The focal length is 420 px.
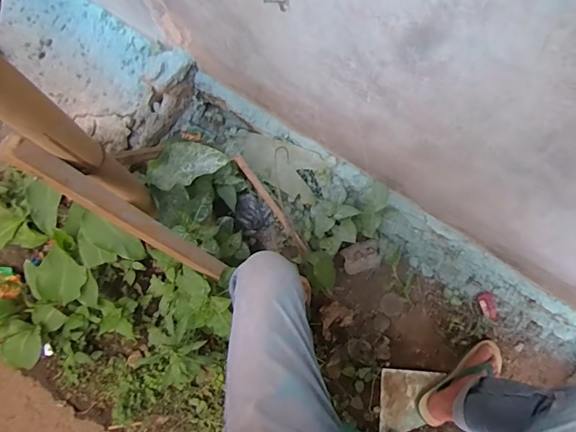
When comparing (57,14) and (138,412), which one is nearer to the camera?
(138,412)

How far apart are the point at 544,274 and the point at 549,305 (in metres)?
0.140

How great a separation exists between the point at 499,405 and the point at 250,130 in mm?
902

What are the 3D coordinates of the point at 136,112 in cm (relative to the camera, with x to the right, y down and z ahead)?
(-41.9, -28.7, 118.9)

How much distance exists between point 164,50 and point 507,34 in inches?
37.33

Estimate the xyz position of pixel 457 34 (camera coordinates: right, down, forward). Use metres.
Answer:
(0.206, -0.220, 0.500)

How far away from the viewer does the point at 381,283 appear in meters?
1.150

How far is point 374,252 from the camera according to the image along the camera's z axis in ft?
3.755

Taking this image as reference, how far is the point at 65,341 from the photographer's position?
1107 millimetres

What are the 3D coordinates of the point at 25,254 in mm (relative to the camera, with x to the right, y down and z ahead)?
(-715, 104, 1186)

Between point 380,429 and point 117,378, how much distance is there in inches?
27.54

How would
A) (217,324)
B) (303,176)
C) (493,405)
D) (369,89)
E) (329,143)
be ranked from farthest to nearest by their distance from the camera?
(303,176)
(329,143)
(217,324)
(493,405)
(369,89)

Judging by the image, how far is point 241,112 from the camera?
118.2 cm

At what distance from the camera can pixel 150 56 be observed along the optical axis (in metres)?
1.190

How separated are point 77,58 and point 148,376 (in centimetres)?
88.9

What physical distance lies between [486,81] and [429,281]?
703 mm

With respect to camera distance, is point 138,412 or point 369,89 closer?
point 369,89

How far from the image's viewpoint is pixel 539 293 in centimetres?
104.7

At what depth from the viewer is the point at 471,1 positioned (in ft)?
1.481

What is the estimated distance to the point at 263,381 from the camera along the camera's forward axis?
0.590 meters

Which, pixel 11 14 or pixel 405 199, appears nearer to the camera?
pixel 405 199

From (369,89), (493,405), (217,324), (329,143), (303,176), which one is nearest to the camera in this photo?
(369,89)

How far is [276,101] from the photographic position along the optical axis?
1.038 metres
